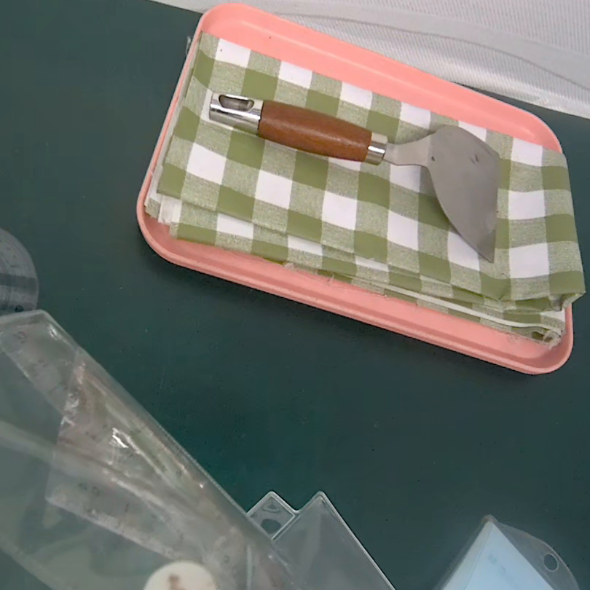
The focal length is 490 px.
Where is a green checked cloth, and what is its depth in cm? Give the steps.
Position in the image: (350, 221)
Edge pixels: (172, 129), (581, 266)
Size in pixels = √((581 − 172)² + (266 − 129)²) = 431 px
True size ≈ 30.1 cm
Distance = focal length × true size / size in pixels = 490 × 30.1 / 431 = 34.2 cm
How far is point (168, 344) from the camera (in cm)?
29.9
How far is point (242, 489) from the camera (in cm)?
27.9
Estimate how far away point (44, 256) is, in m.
0.30
